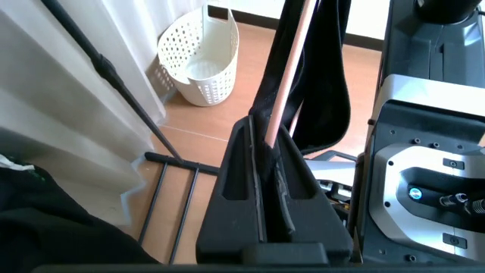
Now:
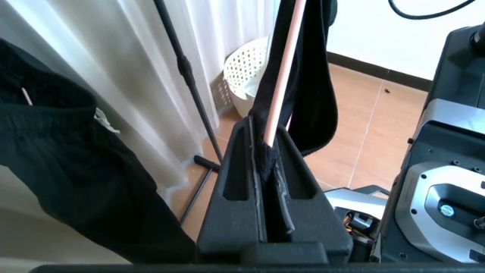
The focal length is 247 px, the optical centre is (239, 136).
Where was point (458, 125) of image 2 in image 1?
[415, 101]
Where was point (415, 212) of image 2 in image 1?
[389, 205]
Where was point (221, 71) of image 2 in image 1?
[156, 55]
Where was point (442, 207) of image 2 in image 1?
[411, 191]
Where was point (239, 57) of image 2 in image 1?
[172, 35]
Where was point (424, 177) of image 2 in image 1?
[391, 163]
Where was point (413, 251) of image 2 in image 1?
[391, 245]
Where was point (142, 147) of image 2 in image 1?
[77, 164]
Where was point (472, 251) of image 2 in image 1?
[444, 234]
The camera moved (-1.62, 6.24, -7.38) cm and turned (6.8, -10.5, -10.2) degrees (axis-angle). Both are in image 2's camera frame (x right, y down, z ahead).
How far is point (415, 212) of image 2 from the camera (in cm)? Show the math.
Same point in image 1: (389, 205)
Lens distortion: small
Without the rotation = (389, 205) rotated by (-6.8, 10.5, 10.2) degrees = (449, 286)
Shift in y = 286 - 212 = 74 px
Pixels from centre = 286 - 136 = 150 px
Depth = (focal length * move down - pixels from centre * move ahead) / shift = (247 * 6.24 - 150 * (-7.38)) / 74 = (1541.28 - (-1107)) / 74 = 2648.28 / 74 = 35.8 cm
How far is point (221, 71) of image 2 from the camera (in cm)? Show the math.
Same point in image 1: (156, 55)
Lens distortion: small
Without the rotation = (156, 55) rotated by (-6.8, 10.5, 10.2) degrees = (217, 80)
Shift in y = 80 - 71 = 9 px, too small to triangulate
Depth: about 129.3 cm
